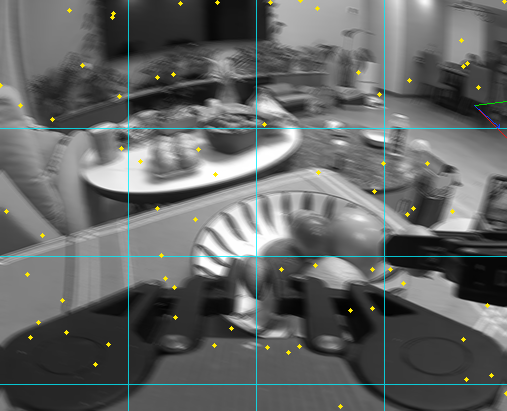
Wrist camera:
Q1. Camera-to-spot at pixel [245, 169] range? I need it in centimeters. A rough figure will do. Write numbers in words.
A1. Sixty-five centimetres.

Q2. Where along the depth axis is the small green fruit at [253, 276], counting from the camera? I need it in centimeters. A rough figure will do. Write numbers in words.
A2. Fourteen centimetres.

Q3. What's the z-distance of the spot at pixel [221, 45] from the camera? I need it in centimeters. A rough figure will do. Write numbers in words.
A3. Two hundred nineteen centimetres.

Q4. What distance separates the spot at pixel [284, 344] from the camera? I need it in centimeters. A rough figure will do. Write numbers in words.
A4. Six centimetres.

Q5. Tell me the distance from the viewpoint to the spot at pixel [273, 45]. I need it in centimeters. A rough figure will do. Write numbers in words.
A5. Two hundred thirty-nine centimetres.

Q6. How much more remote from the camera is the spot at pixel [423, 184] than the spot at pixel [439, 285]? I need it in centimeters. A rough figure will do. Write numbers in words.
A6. Seventy-four centimetres.

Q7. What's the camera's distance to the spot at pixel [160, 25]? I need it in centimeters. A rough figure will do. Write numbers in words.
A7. One hundred eighty-four centimetres.

